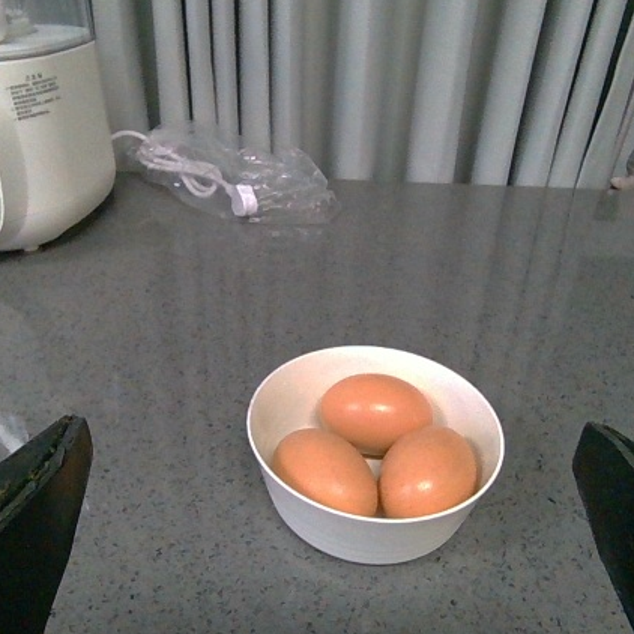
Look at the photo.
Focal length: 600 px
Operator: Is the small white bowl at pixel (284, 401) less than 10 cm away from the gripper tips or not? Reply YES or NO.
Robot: NO
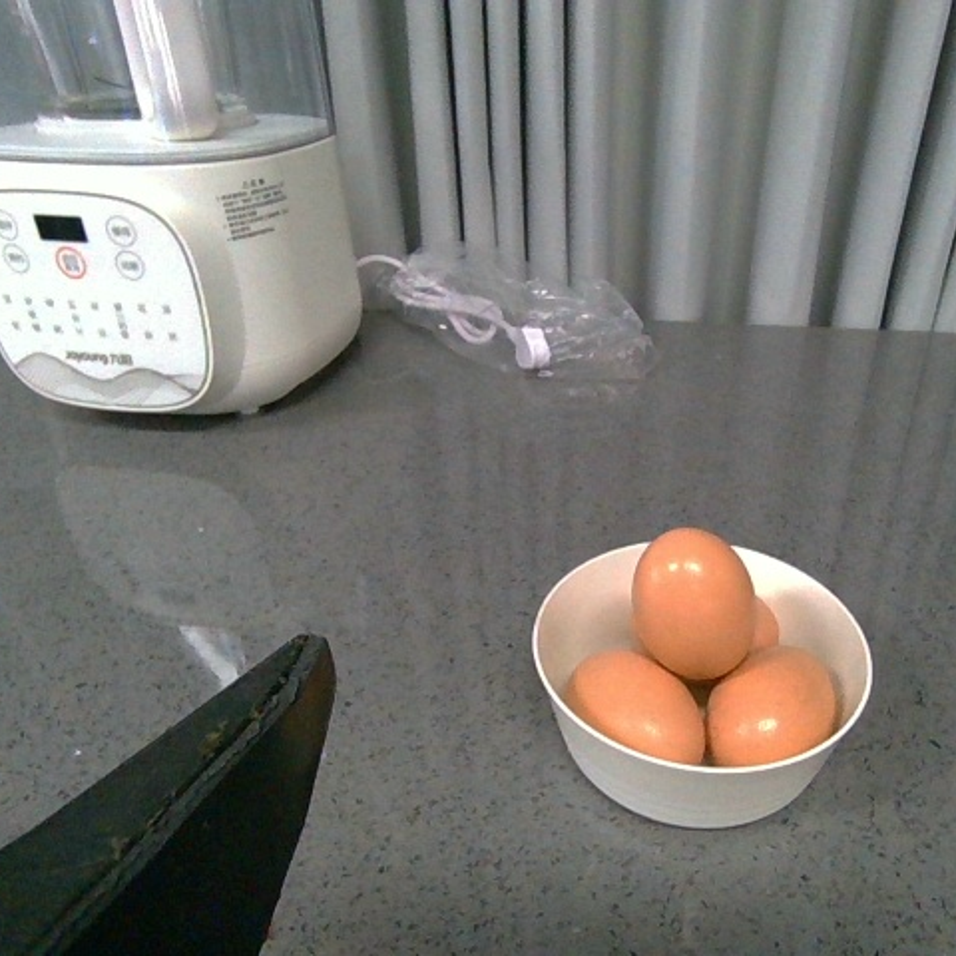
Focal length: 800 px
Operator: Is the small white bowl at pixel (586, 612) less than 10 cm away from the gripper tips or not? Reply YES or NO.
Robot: NO
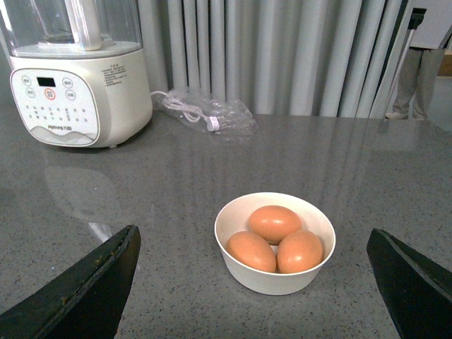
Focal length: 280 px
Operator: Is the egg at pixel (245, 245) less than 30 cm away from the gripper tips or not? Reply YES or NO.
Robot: YES
